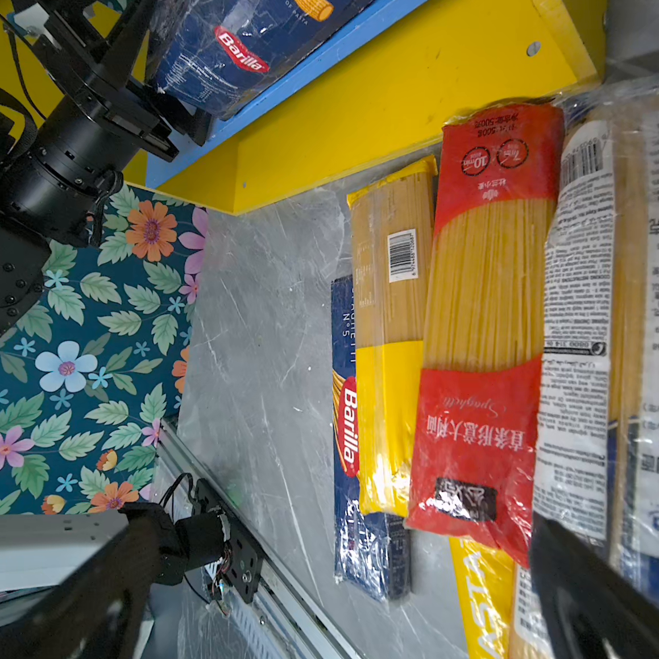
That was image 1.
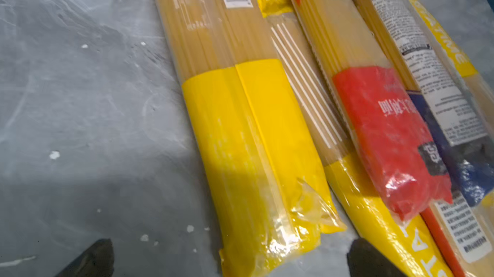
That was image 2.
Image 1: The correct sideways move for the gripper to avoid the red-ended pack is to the left.
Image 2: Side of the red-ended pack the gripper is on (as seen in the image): left
